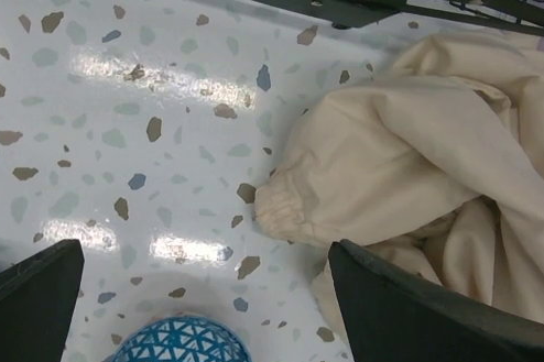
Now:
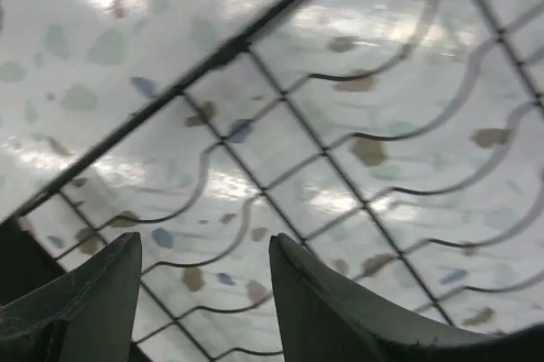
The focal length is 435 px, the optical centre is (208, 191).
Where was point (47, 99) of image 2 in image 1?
out of view
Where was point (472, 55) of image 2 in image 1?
out of view
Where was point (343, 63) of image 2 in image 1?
out of view
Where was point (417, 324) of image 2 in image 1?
on the gripper
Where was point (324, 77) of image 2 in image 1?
out of view
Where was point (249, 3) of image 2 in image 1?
out of view
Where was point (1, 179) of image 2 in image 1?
out of view
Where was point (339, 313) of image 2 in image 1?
on the gripper
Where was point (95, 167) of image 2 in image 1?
out of view
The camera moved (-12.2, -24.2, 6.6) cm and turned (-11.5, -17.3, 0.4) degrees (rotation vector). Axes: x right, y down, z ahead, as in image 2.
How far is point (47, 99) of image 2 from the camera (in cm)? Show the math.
In image 1: out of view, so can't triangulate
Estimated depth: about 24.5 cm
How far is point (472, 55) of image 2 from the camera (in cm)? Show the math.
In image 1: out of view, so can't triangulate
Estimated depth: about 21.3 cm
